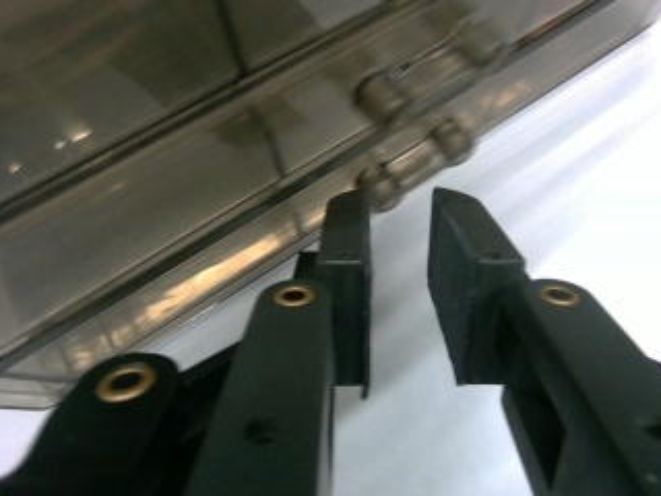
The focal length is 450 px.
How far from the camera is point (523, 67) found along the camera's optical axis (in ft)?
0.422

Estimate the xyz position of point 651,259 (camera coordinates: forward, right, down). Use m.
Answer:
(0.130, 0.099, 0.004)

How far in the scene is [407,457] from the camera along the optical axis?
11.6 centimetres

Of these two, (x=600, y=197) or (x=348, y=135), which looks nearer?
(x=348, y=135)

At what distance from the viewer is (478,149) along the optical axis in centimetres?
14.8

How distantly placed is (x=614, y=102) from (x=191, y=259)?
15.1 centimetres

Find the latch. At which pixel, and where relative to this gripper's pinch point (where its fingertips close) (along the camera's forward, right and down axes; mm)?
[416, 164], offset (4, 8, -16)

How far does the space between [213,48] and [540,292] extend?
2.54 inches

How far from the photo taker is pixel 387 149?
0.104 m

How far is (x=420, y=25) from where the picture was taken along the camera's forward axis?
0.084 m

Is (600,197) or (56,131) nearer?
(56,131)

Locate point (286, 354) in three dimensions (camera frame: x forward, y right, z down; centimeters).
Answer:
(6.4, -0.6, 1.5)

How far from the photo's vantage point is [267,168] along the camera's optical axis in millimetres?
97

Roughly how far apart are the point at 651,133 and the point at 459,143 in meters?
0.082

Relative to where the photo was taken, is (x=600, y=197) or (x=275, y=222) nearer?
(x=275, y=222)

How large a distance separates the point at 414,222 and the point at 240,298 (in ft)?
0.188

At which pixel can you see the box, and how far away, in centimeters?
[168, 156], 8.0 centimeters

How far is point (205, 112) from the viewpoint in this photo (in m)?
0.076

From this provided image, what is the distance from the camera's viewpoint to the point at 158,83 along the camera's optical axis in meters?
0.067
